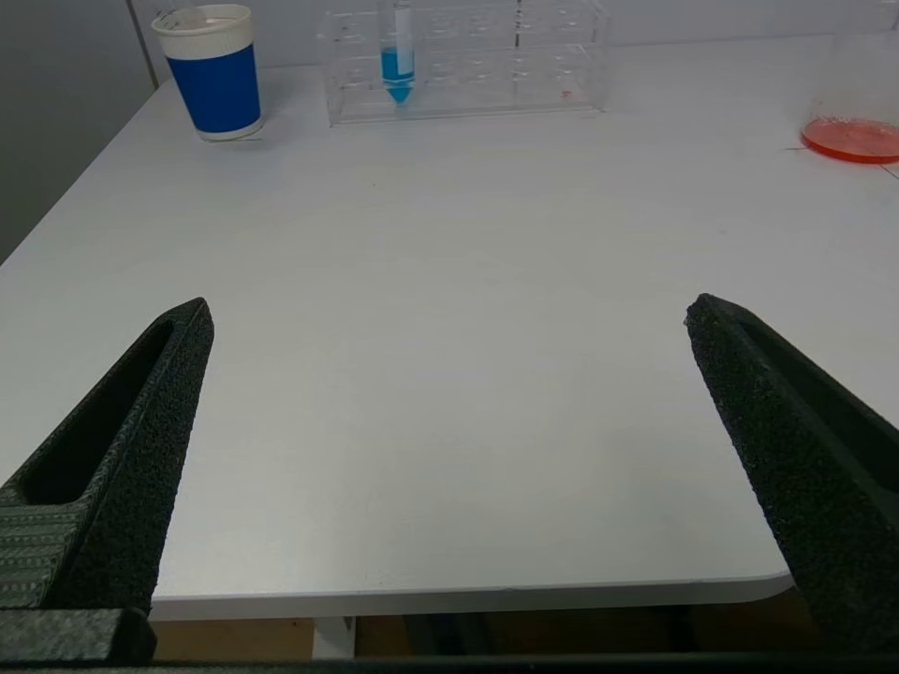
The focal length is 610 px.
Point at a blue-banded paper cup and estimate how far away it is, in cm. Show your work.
Position in the image: (205, 34)
Edge pixels: (174, 77), (255, 68)
Apparent span = sqrt((255 - 174)^2 + (77 - 68)^2) = 81 px
Real span ≈ 6.5 cm
Depth = focal length * real span / apparent span = 610 * 6.5 / 81 = 49.0 cm
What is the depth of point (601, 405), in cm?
26.8
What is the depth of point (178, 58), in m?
0.473
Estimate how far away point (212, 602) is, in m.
0.217
